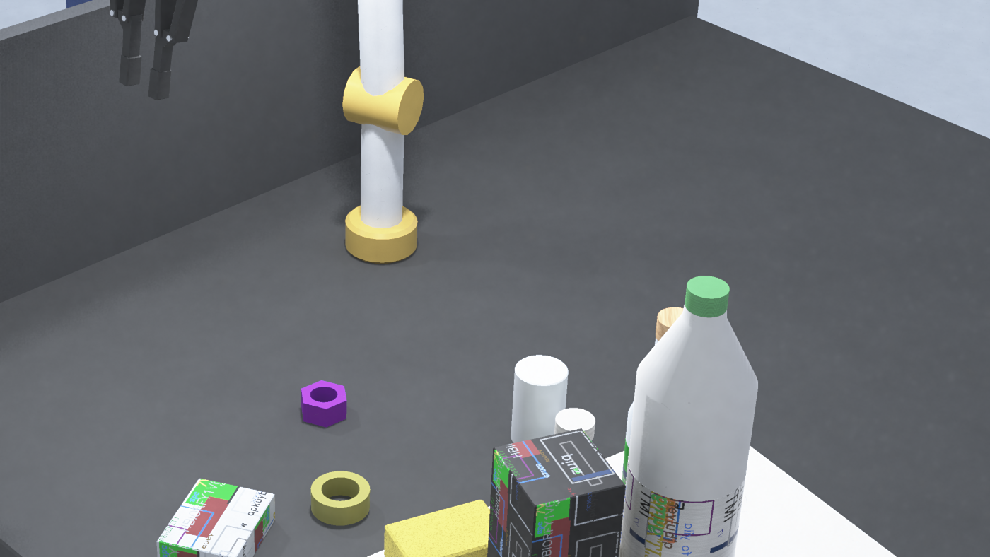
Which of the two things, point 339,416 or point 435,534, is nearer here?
point 435,534

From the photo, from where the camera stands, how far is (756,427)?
178.2 cm

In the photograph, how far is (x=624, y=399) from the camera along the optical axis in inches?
71.24

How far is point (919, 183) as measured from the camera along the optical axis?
2188mm

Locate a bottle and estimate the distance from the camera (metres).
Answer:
[690, 435], 1.404 metres

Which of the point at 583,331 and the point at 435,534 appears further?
the point at 583,331

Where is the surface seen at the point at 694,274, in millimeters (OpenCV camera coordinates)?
(202, -4, 2002)

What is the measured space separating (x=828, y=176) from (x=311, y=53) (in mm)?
588

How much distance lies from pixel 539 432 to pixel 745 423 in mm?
336

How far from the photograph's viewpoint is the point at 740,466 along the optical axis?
56.63 inches

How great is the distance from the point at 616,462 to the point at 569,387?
4.70 inches

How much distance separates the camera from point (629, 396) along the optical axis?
1815 mm

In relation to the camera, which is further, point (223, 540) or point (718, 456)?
point (223, 540)

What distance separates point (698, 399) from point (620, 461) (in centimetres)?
34.6

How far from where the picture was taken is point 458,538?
157.0 centimetres

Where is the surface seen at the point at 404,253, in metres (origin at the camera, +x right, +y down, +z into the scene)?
(-0.092, -0.025, 1.993)

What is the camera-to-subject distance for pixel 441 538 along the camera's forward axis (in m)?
1.569

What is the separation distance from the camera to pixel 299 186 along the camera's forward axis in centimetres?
212.2
